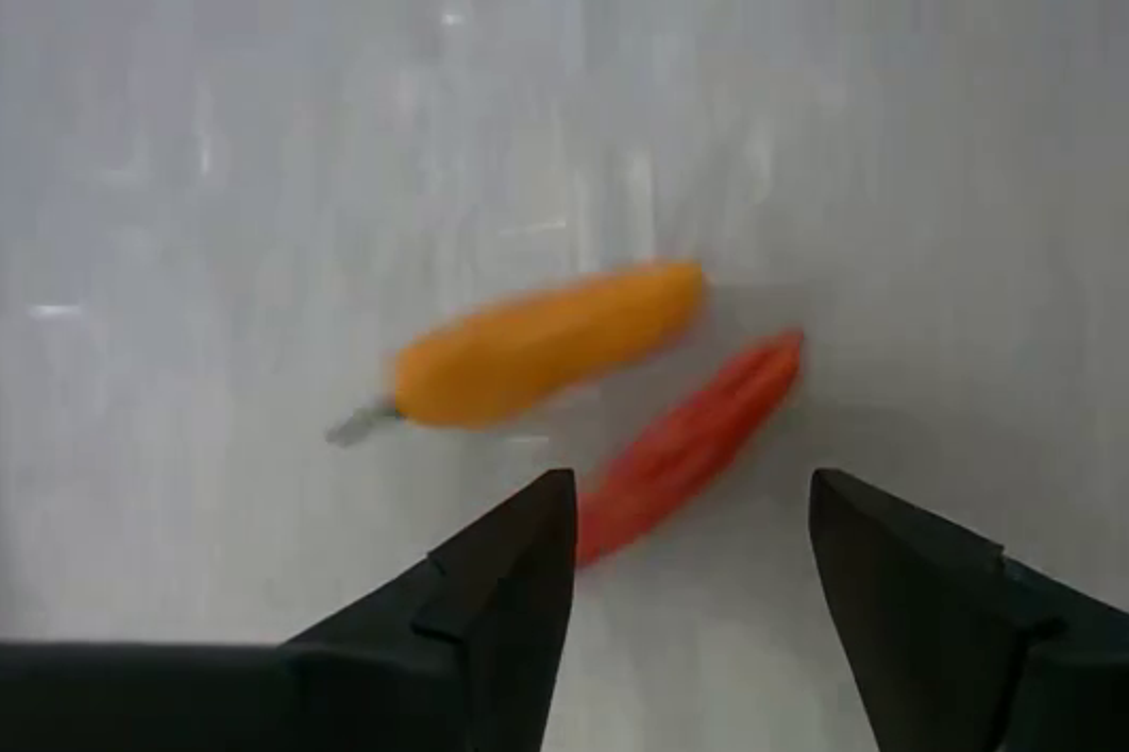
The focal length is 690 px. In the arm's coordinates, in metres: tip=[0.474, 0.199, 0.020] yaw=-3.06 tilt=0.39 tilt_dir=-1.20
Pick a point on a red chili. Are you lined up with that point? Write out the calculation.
Red chili: at (685, 445)
Going straight down, the gripper lands at: (704, 500)
Error right in the image ≈ -0.002 m
Error up in the image ≈ 0.010 m
Image right, in the arm's axes = (cos(yaw), sin(yaw)) = (cos(-3.06), sin(-3.06)) = (-0.997, -0.082)
Image up, in the arm's axes = (-sin(yaw), cos(yaw)) = (0.082, -0.997)
Move = error right × image right + error up × image up = -0.002 × (-0.997, -0.082) + 0.010 × (0.082, -0.997) = (0.003, -0.010) m
Target = tip + move = (0.474, 0.199) + (0.003, -0.010) = (0.477, 0.189) m
Length of the move = √(0.003² + (-0.010)²) = 0.010 m
Lined up (within 0.02 m)? 0.010 < 0.02, so yes
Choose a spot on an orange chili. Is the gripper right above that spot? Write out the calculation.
Orange chili: at (538, 349)
Going straight down, the gripper lands at: (704, 500)
Error right in the image ≈ -0.027 m
Error up in the image ≈ 0.026 m
Image right, in the arm's axes = (cos(yaw), sin(yaw)) = (cos(-3.06), sin(-3.06)) = (-0.997, -0.082)
Image up, in the arm's axes = (-sin(yaw), cos(yaw)) = (0.082, -0.997)
Move = error right × image right + error up × image up = -0.027 × (-0.997, -0.082) + 0.026 × (0.082, -0.997) = (0.029, -0.024) m
Target = tip + move = (0.474, 0.199) + (0.029, -0.024) = (0.503, 0.175) m
Length of the move = √(0.029² + (-0.024)²) = 0.038 m
Lined up (within 0.02 m)? 0.038 ≥ 0.02, so no
